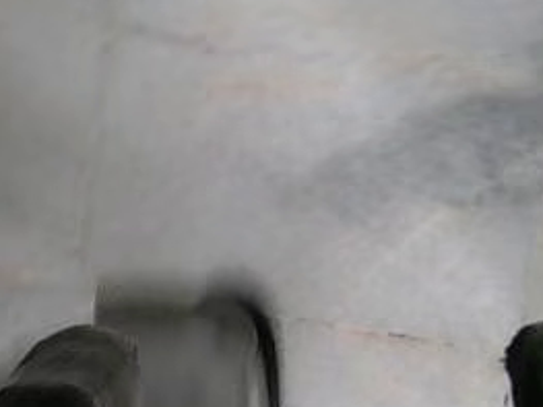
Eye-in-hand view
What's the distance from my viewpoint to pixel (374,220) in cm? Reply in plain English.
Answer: Looking through the camera, pixel (374,220) is about 60.2 cm away.
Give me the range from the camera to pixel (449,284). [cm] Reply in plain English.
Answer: The distance from the camera to pixel (449,284) is 60.0 cm.
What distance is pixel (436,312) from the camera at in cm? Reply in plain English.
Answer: The image puts pixel (436,312) at a depth of 60.0 cm.
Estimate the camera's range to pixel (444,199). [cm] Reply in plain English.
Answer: The camera's distance to pixel (444,199) comes out to 60.1 cm.
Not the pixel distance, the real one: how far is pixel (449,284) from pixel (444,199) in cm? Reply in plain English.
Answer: The real-world distance between pixel (449,284) and pixel (444,199) is approximately 6.0 cm.
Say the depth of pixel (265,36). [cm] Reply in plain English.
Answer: Relative to the camera, pixel (265,36) sits at a depth of 60.9 cm.
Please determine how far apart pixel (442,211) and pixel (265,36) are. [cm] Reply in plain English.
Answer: A straight line from pixel (442,211) to pixel (265,36) would be 17.7 cm long.
